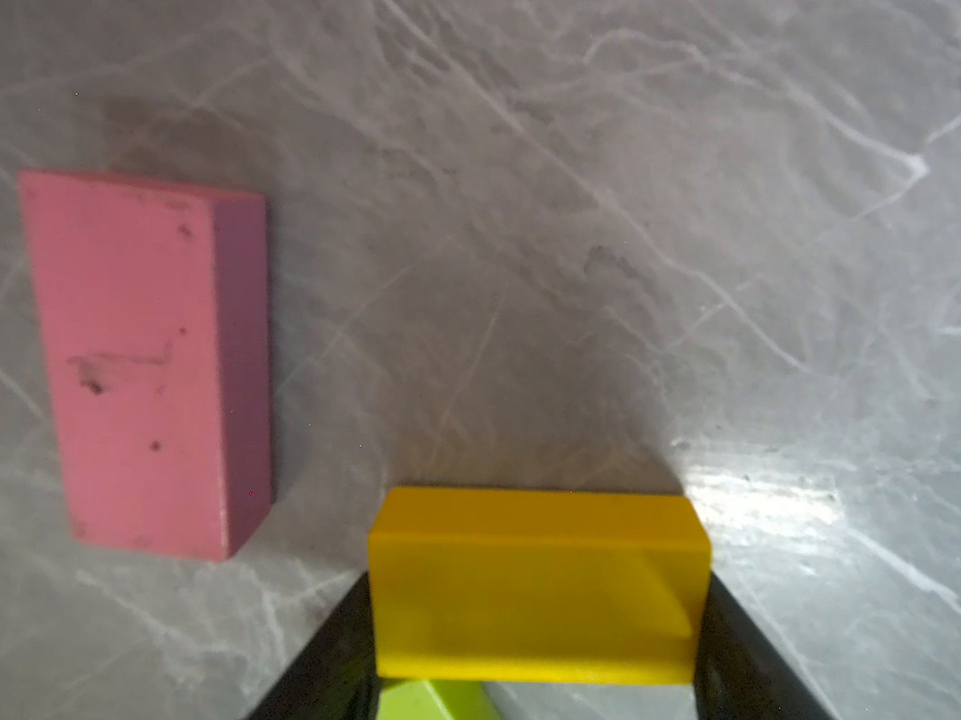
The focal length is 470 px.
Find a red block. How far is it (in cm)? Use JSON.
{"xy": [148, 256], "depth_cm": 7.0}
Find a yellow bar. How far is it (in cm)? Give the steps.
Location: (519, 586)
Edges: (369, 581), (706, 591)
Apparent size = sqrt((706 - 369)^2 + (591 - 581)^2) = 337 px
Actual size ≈ 6.0 cm
Distance = focal length * actual size / apparent size = 470 * 6.0 / 337 = 8.4 cm
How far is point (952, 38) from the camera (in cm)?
7.4
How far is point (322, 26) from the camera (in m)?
0.07
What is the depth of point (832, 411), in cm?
9.1
